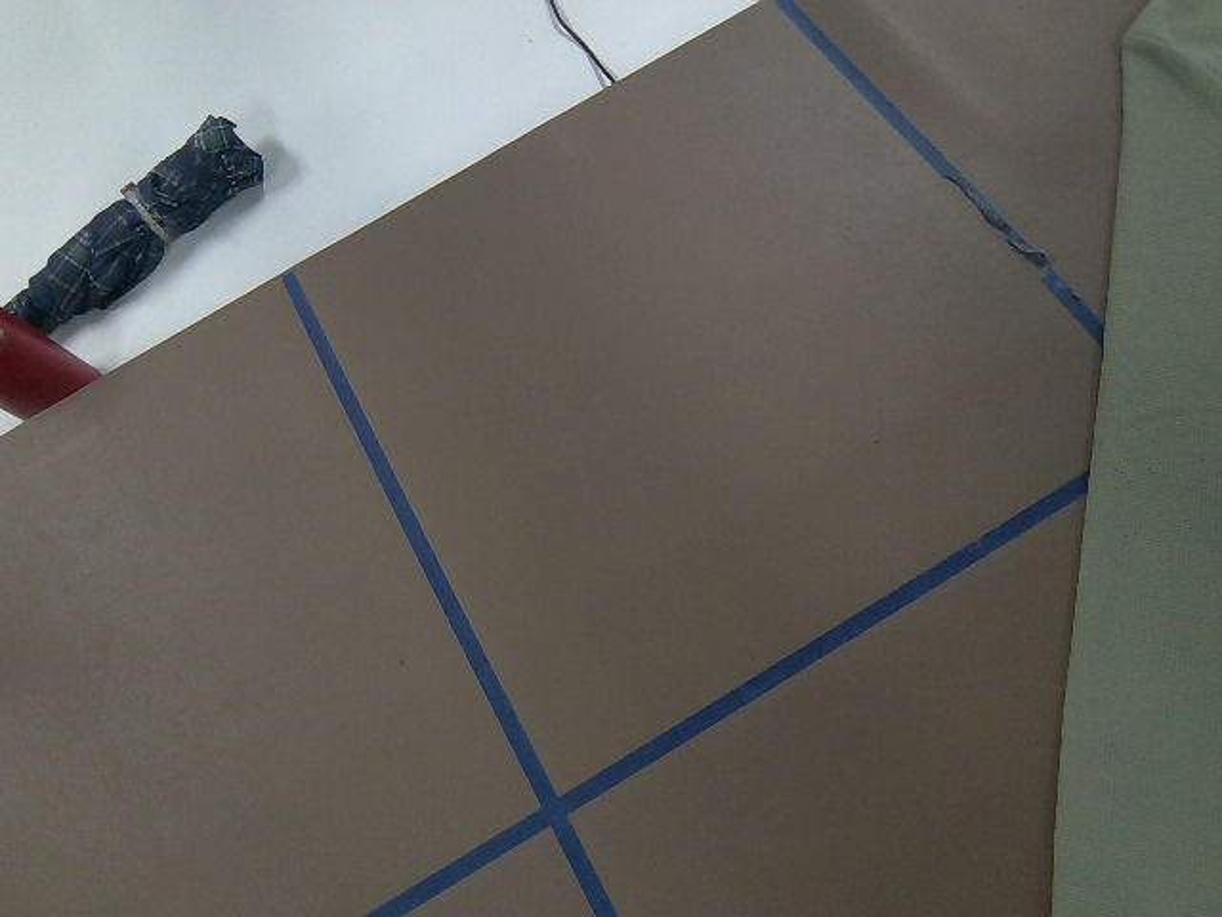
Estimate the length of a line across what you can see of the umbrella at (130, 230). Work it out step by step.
Physical size ≈ 5.6 cm
Endpoints: (111, 207), (157, 262)
Size in pixels = √((157 - 111)² + (262 - 207)²) = 72 px
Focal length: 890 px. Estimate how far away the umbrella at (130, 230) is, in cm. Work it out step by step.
Depth = focal length × physical size / size in pixels = 890 × 5.6 / 72 = 69.2 cm
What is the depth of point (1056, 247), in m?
0.534
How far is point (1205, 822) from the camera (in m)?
0.420
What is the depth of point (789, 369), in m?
0.534
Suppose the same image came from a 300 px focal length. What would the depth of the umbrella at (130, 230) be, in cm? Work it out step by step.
Depth = focal length × physical size / size in pixels = 300 × 5.6 / 72 = 23.3 cm
